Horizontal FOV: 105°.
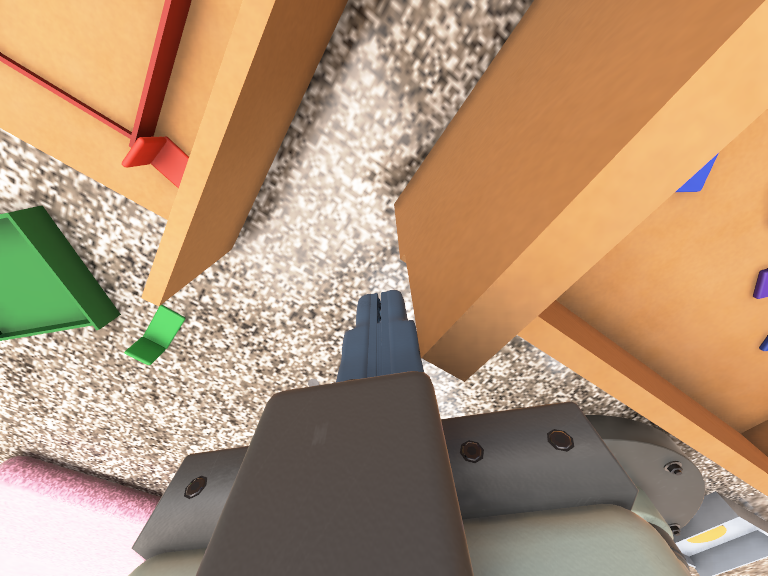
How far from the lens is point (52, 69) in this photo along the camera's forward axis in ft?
0.879

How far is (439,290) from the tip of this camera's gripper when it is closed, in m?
0.047

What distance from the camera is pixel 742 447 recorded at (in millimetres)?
350

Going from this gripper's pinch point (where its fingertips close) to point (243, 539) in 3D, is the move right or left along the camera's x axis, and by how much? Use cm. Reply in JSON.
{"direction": "left", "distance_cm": 1.7}

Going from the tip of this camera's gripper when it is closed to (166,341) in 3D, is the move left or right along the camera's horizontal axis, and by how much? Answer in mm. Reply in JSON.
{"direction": "left", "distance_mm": 308}

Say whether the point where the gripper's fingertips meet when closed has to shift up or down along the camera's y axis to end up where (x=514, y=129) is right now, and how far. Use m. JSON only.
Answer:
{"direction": "up", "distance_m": 0.088}

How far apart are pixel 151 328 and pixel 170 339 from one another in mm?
27

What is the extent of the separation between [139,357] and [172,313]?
0.231 ft

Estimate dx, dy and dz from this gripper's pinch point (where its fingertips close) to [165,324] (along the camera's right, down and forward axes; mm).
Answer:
(-299, 36, 250)

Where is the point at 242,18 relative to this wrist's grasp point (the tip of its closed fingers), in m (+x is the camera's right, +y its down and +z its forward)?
(-0.076, -0.158, 0.001)

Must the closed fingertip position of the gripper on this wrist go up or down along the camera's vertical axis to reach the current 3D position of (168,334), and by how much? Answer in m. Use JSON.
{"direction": "down", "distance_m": 0.051}

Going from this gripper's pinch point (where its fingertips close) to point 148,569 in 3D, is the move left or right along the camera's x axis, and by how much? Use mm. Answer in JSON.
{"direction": "left", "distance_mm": 43}

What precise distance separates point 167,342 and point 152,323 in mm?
34

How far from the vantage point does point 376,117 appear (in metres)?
0.295

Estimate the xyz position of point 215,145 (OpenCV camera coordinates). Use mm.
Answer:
(-106, -90, 188)

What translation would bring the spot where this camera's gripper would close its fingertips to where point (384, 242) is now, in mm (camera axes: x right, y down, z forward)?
(0, -68, 198)

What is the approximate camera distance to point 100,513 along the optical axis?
55.6 cm

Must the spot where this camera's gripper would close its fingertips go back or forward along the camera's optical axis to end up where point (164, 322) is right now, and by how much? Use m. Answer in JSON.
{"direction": "forward", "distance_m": 0.248}

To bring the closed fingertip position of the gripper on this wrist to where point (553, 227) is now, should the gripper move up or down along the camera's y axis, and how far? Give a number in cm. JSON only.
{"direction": "up", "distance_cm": 3.0}

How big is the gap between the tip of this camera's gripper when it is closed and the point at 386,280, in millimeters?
223
